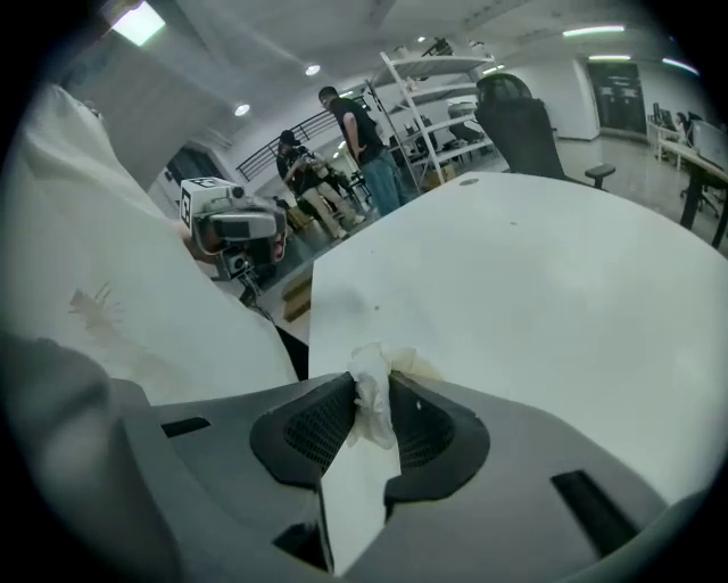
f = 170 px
which one is more distant the surface at (449, 400) or the surface at (476, 235)

Of the surface at (449, 400) and the surface at (476, 235), the one with the larger depth is the surface at (476, 235).

Can you tell me whether the surface at (428, 408) or the surface at (455, 195) is closer to the camera?

Of the two, the surface at (428, 408) and the surface at (455, 195), the one nearest the camera is the surface at (428, 408).

Find the distance between the surface at (460, 210) and the camera. Measure in cm.

Seen from the camera, the surface at (460, 210) lies at a depth of 31.9 centimeters.

Where along the depth axis is the surface at (419, 189), counting from the camera? Measure in cm.

The camera depth at the surface at (419, 189) is 229.5 centimeters.

